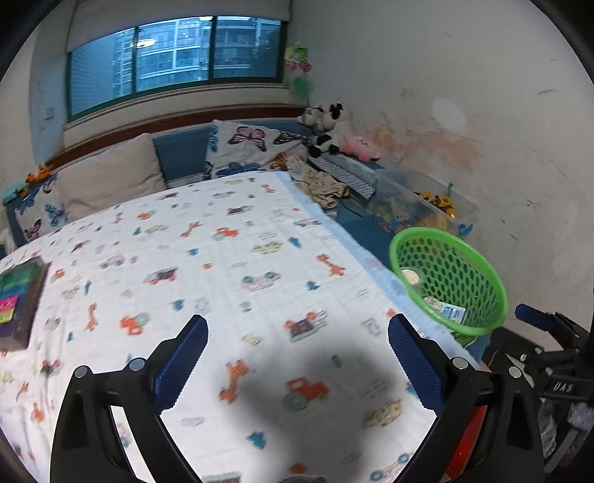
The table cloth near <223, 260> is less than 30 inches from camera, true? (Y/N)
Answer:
Y
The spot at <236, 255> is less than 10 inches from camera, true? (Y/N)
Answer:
N
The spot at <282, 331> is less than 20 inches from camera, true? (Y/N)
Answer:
Y
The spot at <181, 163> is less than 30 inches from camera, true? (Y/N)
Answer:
N
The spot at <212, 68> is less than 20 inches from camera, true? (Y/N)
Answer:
N
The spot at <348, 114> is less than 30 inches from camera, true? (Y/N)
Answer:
N
